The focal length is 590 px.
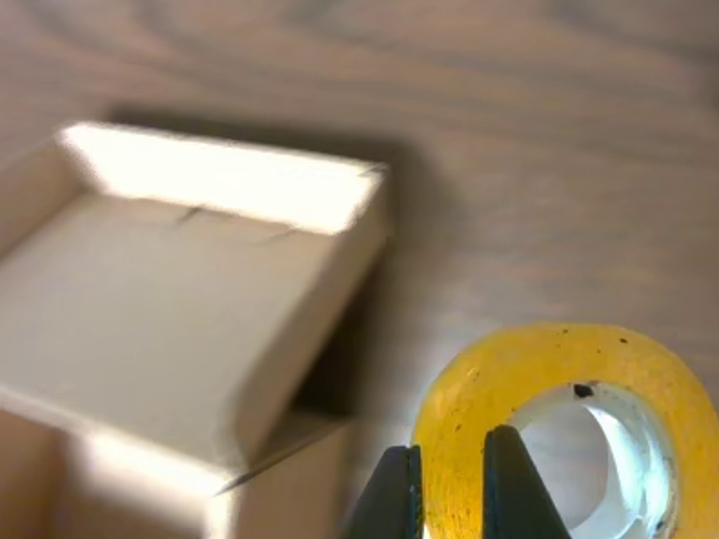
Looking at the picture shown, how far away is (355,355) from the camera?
30.7cm

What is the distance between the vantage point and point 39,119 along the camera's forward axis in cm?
39.6

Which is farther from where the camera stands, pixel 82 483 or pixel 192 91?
pixel 82 483

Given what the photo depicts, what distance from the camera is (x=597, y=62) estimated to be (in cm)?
25.6

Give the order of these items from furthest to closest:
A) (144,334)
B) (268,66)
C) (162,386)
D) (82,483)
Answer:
(82,483) > (268,66) > (144,334) > (162,386)

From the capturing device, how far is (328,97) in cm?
31.3

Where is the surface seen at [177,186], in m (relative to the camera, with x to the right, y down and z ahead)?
(-0.099, -0.046, 0.343)

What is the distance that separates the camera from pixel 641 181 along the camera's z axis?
248 mm

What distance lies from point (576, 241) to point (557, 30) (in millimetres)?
98

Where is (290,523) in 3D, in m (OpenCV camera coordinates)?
(-0.029, 0.109, 0.259)

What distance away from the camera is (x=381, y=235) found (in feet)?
0.949

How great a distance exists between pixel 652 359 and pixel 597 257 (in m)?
0.170

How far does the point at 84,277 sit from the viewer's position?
31.4 centimetres

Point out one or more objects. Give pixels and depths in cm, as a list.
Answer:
- yellow tape roll (581, 456): 25.4 cm

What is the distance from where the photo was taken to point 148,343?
0.892 feet

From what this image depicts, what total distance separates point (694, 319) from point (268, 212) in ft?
0.708

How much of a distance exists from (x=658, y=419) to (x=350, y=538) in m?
0.063

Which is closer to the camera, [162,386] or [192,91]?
[162,386]
